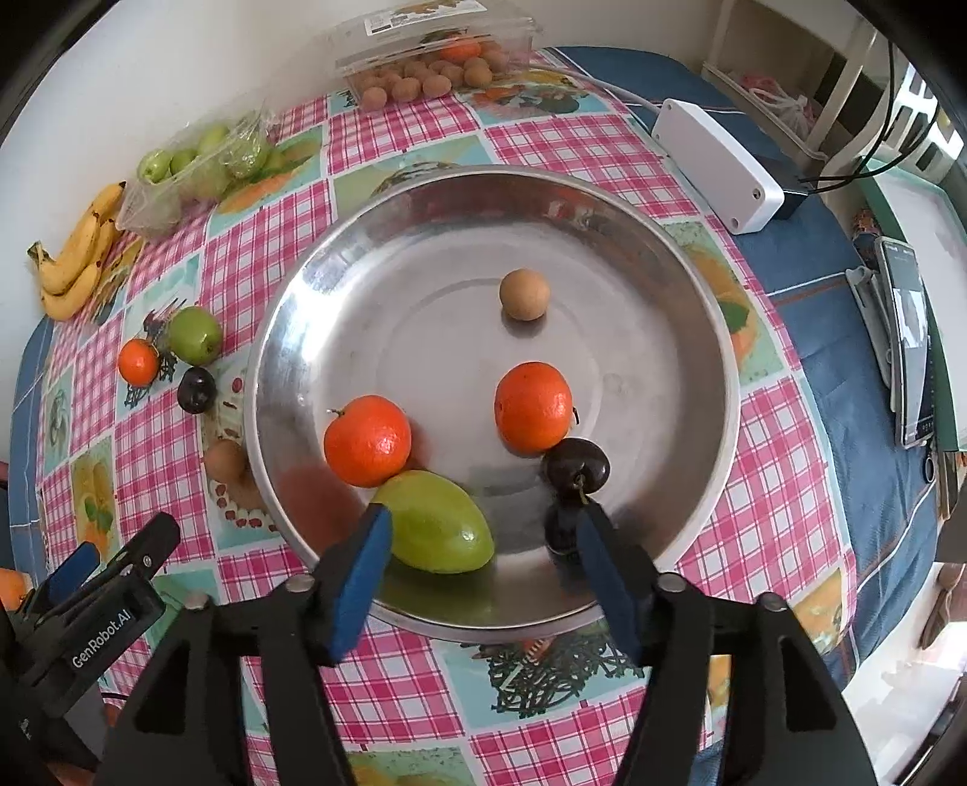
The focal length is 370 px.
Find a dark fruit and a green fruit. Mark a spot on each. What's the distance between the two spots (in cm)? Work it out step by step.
Dark fruit: at (196, 391), depth ≈ 17.8 cm
Green fruit: at (441, 533), depth ≈ 13.9 cm
Offset in the image plane ≈ 17.0 cm
Depth offset = 17.8 − 13.9 = 3.9 cm
Total distance = √(offset in the image plane² + depth offset²) = √(17.0² + 3.9²) = 17.4 cm
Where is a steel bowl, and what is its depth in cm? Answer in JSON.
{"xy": [391, 306], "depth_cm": 19.8}
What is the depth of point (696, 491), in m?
0.14
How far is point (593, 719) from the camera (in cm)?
13.6
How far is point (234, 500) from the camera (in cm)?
18.1
